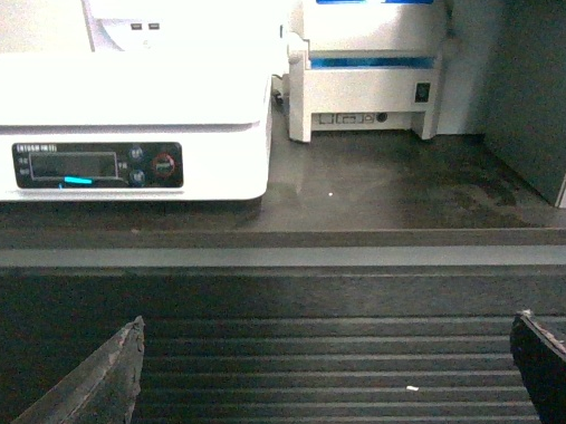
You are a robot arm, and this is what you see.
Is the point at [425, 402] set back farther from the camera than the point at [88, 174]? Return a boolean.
True
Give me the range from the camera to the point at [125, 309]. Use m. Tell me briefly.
Somewhere near 0.37 m.
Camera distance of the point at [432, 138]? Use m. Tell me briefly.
Looks like 0.54 m.
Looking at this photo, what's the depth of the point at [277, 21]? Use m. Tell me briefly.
Somewhere near 0.64 m.
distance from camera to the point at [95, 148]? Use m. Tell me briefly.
Around 0.33 m.
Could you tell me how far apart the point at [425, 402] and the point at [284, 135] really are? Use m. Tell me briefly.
Best guess: 0.33 m.
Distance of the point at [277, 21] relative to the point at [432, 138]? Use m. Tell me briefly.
Roughly 0.28 m in a straight line.
